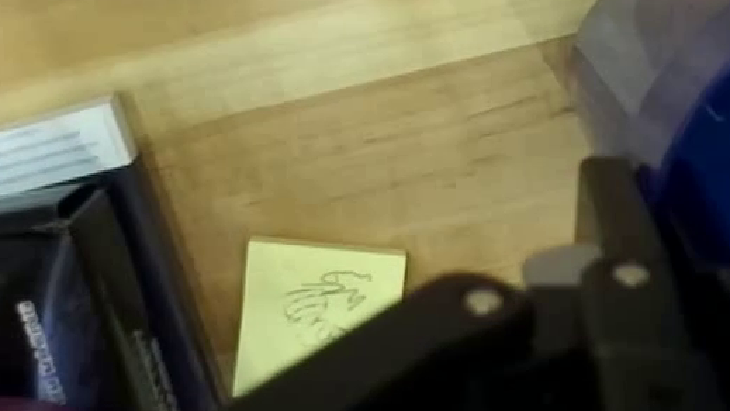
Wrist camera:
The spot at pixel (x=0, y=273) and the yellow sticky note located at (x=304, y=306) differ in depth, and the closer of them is the spot at pixel (x=0, y=273).
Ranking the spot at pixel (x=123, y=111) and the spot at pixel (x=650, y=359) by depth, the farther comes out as the spot at pixel (x=123, y=111).
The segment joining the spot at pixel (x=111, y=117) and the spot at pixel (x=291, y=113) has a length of 54 mm.
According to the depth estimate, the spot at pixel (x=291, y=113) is 332 mm from the camera.
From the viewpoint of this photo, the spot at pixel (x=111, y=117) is 318 mm away.
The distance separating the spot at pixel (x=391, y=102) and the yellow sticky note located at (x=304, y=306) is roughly 72 mm.
